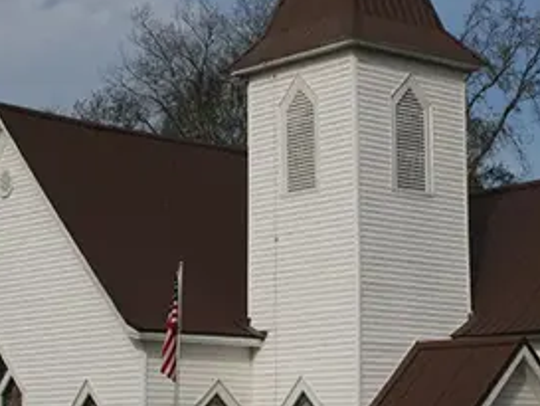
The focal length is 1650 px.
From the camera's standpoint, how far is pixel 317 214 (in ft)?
89.3

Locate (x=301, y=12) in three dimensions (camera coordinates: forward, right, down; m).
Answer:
(28.42, 0.55, -3.27)

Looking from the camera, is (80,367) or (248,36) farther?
(248,36)

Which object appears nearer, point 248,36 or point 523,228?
point 523,228

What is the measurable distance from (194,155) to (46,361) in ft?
18.0

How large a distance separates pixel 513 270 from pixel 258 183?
471cm

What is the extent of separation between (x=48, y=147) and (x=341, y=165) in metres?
5.74

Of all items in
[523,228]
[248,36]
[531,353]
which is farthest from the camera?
[248,36]

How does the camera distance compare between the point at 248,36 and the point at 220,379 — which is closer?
the point at 220,379

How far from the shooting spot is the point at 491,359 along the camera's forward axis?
25231mm

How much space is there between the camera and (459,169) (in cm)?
2830

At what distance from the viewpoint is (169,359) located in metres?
25.4

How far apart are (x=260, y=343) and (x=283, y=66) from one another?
15.5 ft

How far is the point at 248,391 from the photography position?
90.4 feet

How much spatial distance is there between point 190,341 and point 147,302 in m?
1.01

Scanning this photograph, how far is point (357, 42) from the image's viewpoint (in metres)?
26.9

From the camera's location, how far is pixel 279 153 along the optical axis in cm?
2806

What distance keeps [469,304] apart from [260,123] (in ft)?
15.6

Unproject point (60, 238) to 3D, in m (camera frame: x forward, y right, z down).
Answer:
(28.33, -3.58, 0.61)

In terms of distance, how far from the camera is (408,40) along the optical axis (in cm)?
2768

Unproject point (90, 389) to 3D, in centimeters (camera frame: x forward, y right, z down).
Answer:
(2740, -297, 307)

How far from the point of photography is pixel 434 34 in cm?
2835

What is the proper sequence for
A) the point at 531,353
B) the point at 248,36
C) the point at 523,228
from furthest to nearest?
the point at 248,36 → the point at 523,228 → the point at 531,353
